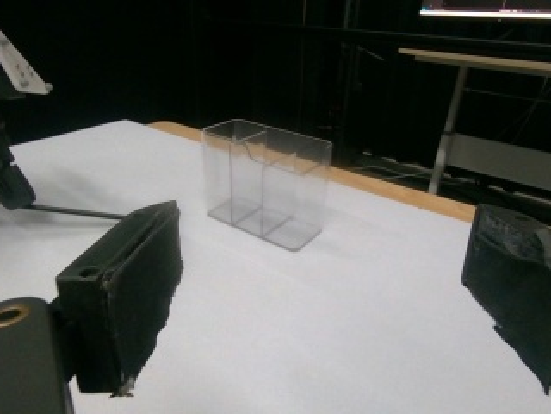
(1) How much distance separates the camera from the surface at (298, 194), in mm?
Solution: 346 mm from the camera.
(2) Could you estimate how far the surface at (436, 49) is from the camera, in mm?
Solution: I'd estimate 1035 mm.
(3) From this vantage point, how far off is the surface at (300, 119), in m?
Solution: It's 1.644 m away.
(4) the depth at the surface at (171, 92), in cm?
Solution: 126.7 cm.
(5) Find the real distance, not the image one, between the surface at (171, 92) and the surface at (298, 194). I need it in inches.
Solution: 41.8 in
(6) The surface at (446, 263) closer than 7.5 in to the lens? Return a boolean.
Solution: False
